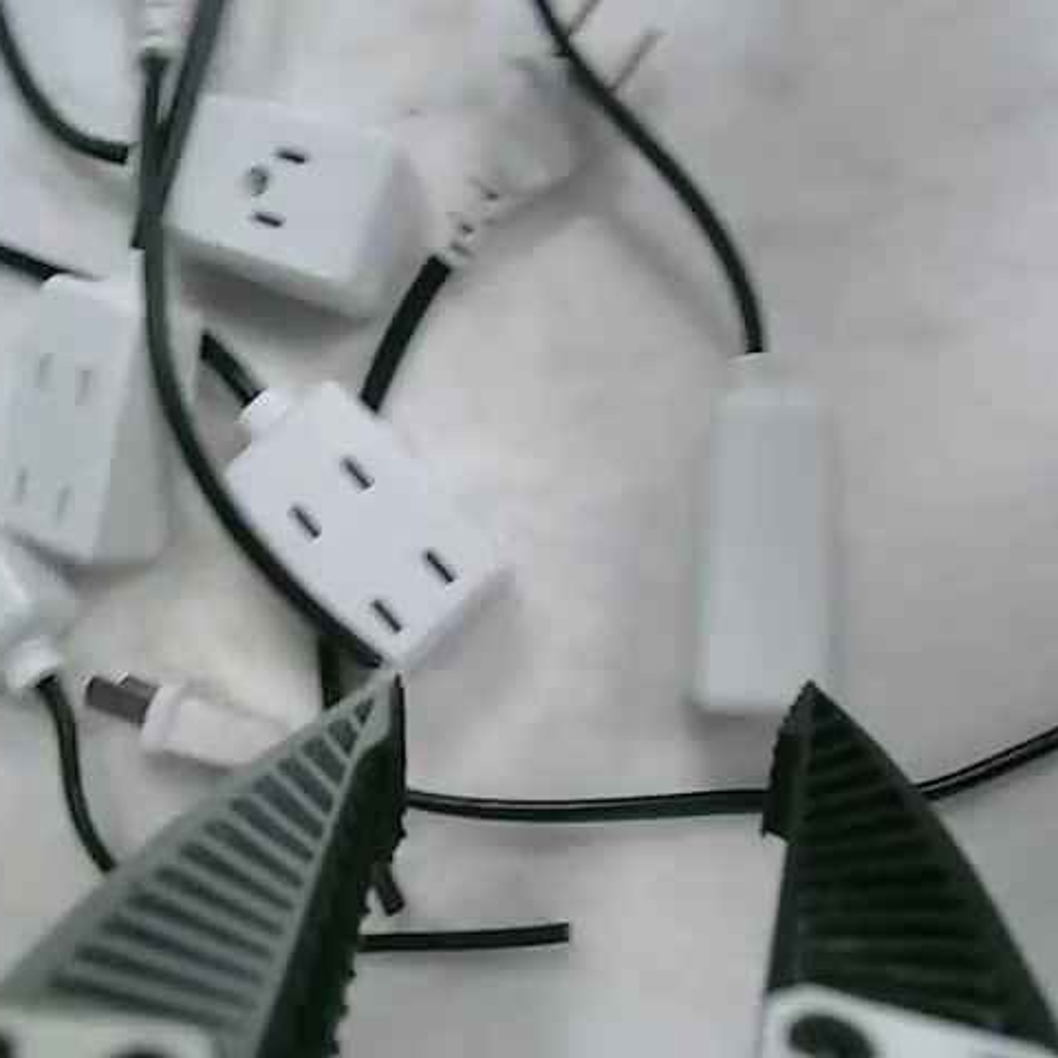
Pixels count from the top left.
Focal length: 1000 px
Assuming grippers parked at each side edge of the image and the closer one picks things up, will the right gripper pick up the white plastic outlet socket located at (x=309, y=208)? no
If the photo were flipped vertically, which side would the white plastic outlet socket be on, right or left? left
